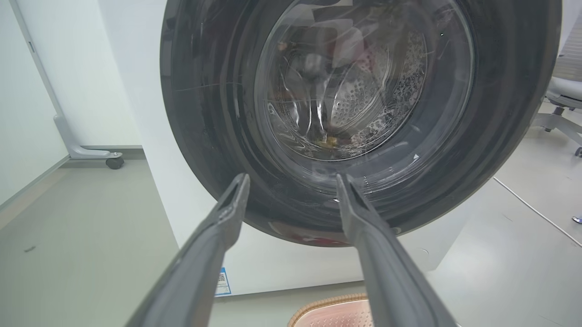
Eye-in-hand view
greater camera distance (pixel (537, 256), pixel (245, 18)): Pixel (537, 256).
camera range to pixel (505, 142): 0.308 m.
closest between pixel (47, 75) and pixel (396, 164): Pixel (396, 164).
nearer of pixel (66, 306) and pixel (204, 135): Pixel (204, 135).
